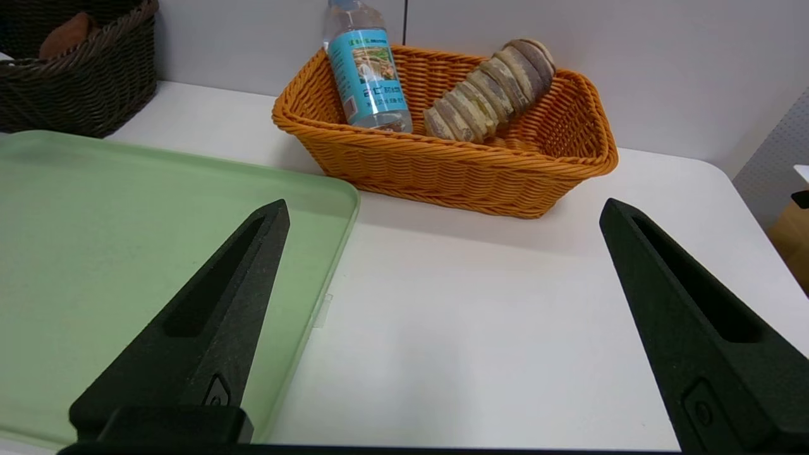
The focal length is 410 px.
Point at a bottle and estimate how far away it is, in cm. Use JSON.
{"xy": [355, 33], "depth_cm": 39.3}
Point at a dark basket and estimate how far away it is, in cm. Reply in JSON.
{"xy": [74, 93], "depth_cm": 39.3}
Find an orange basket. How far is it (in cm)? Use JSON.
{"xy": [501, 177], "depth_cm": 34.7}
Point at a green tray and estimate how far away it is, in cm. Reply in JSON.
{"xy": [122, 212], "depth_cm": 37.0}
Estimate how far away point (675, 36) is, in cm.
41.7
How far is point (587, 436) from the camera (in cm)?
25.8
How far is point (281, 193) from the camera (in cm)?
40.3
